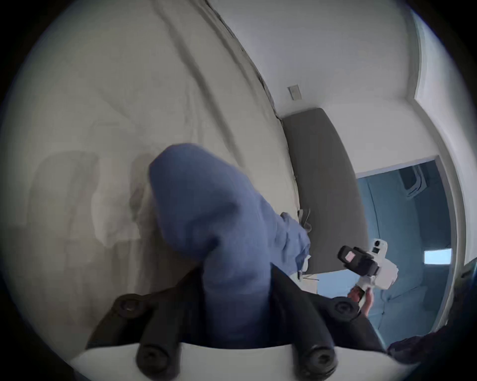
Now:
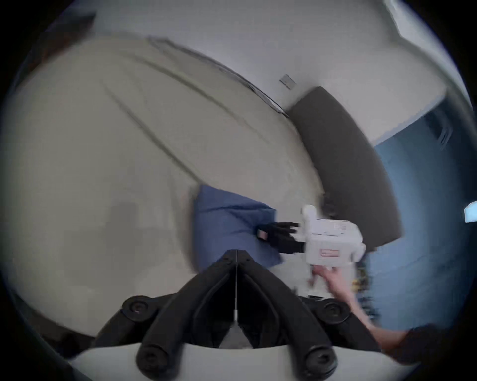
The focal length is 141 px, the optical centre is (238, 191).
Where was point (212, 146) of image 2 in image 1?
[239, 114]
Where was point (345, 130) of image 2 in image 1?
[334, 156]
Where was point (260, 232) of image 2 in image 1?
moved
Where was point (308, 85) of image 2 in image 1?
[311, 103]
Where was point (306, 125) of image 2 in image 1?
[296, 139]
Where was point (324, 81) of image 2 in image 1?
[327, 105]
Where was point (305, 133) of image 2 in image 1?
[293, 145]
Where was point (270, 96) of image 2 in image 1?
[272, 98]
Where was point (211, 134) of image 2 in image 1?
[238, 100]
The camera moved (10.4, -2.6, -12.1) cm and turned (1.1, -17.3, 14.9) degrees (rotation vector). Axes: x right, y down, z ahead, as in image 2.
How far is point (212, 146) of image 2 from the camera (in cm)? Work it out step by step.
Match in image 1: (239, 114)
Lens distortion: too large to triangulate
Depth ≈ 35.7 cm
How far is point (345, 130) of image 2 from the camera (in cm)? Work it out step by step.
Match in image 1: (334, 156)
Lens distortion: too large to triangulate
Depth ≈ 83.9 cm
